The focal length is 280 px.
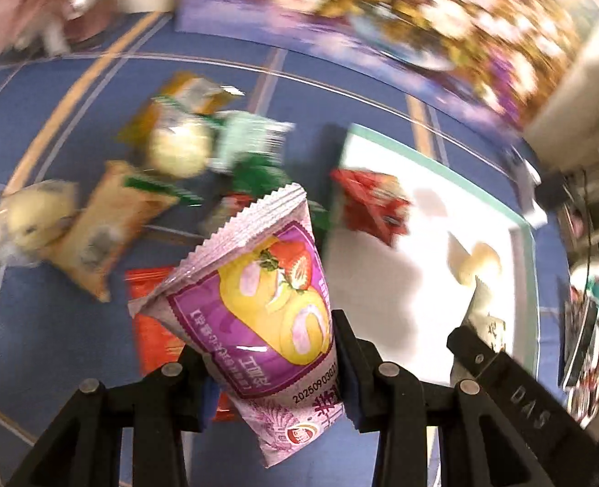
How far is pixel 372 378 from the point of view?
0.08 m

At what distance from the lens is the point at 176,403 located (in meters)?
0.06

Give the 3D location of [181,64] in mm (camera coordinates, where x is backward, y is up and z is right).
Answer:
(-269, 220, -139)

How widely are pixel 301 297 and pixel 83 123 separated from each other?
0.30 meters

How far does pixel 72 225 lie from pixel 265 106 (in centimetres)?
22.0

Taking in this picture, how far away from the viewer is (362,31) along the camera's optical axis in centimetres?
28.8

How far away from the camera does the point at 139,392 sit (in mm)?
60

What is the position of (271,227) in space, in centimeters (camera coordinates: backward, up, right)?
(-8.2, 0.5, -0.8)

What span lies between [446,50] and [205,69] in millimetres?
327

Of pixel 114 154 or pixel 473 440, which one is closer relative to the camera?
pixel 473 440

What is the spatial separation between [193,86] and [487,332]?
288 millimetres

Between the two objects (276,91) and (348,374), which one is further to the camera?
(276,91)

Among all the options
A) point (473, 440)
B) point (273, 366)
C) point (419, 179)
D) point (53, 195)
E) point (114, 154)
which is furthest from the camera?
point (419, 179)

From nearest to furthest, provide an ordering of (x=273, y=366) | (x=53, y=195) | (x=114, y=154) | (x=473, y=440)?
(x=473, y=440) < (x=273, y=366) < (x=53, y=195) < (x=114, y=154)

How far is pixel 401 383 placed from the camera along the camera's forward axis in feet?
0.23

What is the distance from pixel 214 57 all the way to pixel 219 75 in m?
0.04

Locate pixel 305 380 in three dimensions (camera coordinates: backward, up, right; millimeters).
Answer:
(-81, -43, 3)

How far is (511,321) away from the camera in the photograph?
0.27m

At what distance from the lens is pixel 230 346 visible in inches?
2.84

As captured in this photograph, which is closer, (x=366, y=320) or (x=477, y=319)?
(x=477, y=319)

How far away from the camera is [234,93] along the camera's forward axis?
0.794 ft

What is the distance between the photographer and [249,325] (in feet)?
0.24

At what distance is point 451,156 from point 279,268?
0.36 m
